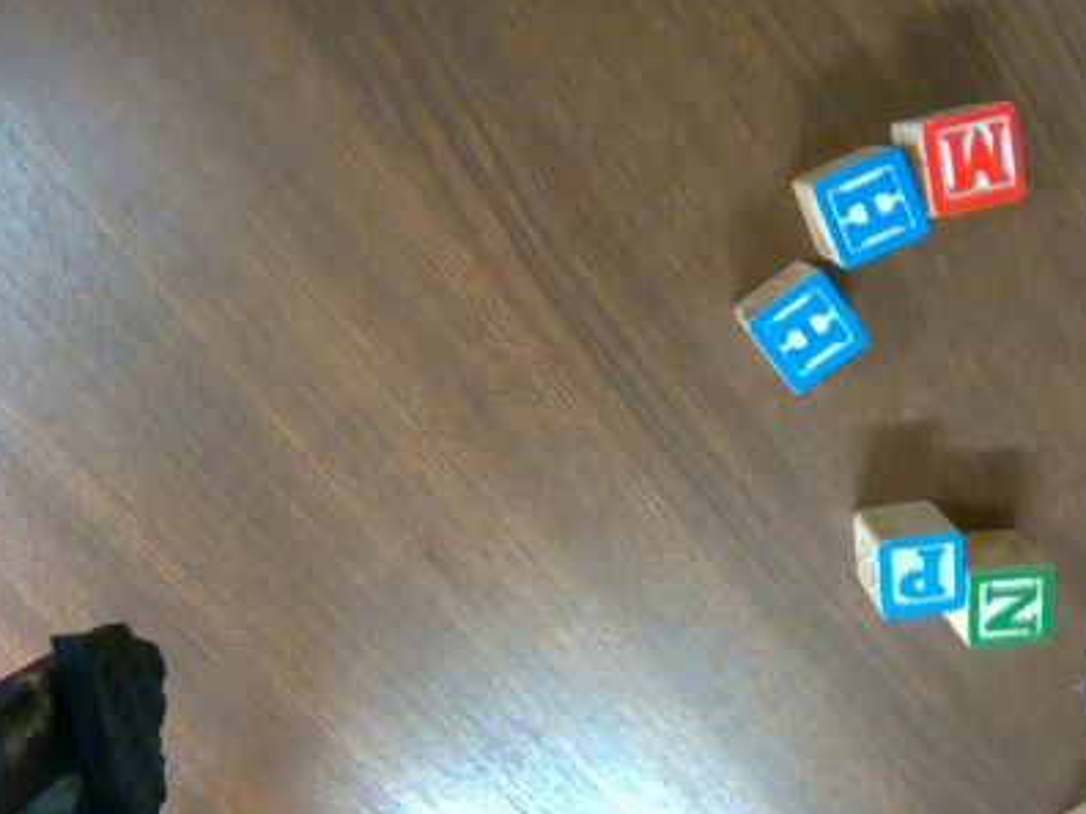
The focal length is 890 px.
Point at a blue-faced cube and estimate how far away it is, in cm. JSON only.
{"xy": [802, 324], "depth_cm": 29.0}
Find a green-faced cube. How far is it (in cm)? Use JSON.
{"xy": [1002, 618], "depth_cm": 31.4}
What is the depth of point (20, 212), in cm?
31.1
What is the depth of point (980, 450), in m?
0.332
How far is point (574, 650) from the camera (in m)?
0.351
